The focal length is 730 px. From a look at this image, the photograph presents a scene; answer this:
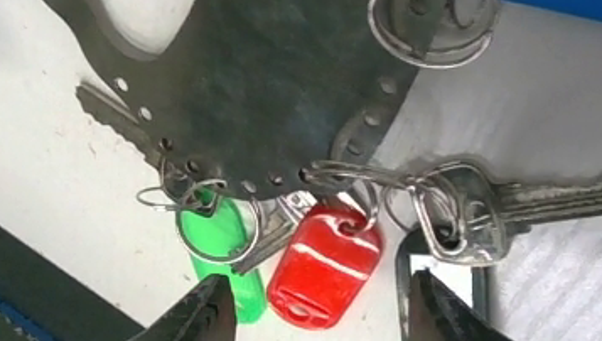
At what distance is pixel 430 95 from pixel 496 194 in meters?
0.026

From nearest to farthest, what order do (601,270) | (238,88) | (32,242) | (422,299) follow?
(422,299) < (601,270) < (238,88) < (32,242)

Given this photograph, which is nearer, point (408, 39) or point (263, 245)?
point (408, 39)

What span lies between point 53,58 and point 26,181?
62 millimetres

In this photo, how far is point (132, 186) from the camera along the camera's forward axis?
0.224m

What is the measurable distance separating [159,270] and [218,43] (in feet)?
0.321

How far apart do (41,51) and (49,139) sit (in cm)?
3.2

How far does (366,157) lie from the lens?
0.539 feet

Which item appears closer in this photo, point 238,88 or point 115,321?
point 238,88

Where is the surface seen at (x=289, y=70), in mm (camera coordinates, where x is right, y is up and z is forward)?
(-2, 22, 162)

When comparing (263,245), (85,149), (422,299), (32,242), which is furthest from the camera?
(32,242)

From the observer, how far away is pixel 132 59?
0.188m

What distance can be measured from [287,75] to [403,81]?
29 mm

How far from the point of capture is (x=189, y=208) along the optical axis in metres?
0.203

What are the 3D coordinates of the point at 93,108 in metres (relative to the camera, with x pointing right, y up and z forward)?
(-0.059, 0.017, 0.210)

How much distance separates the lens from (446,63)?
5.53 inches

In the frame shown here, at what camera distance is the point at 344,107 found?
0.520ft

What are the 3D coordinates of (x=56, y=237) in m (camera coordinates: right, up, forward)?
(-0.088, -0.024, 0.264)

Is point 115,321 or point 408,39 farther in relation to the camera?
point 115,321

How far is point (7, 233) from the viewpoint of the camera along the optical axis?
284mm

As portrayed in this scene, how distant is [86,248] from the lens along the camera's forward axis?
258 millimetres

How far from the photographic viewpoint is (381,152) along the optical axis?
0.545 feet
